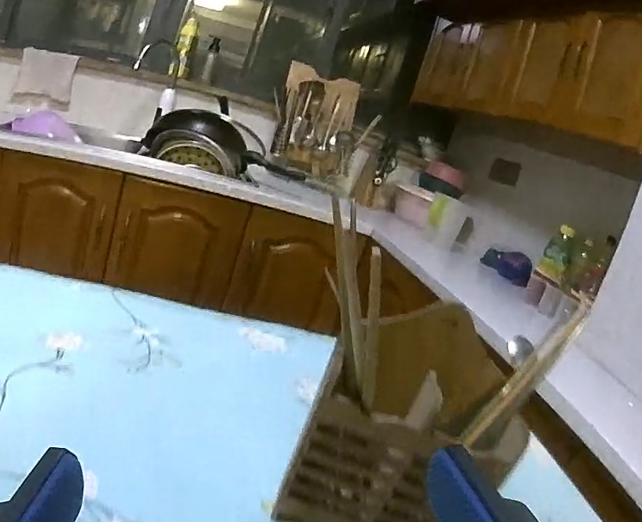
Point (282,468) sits 38.6 centimeters from the camera.
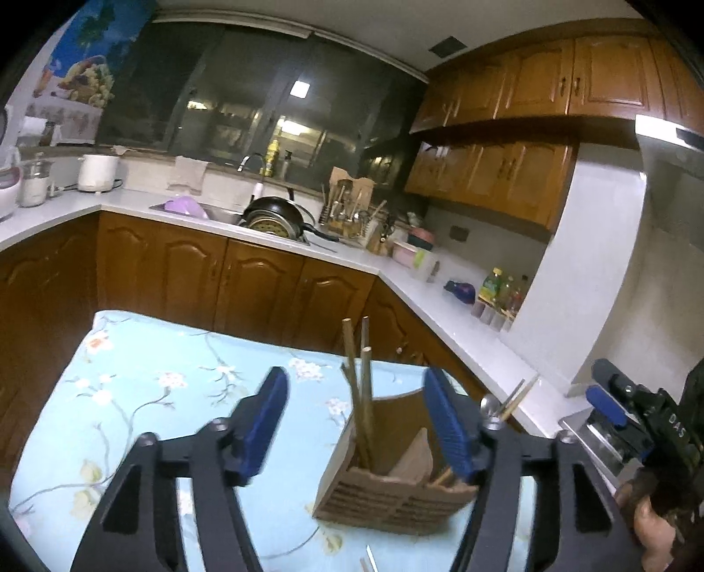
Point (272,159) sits 140.3 centimeters from the camera.
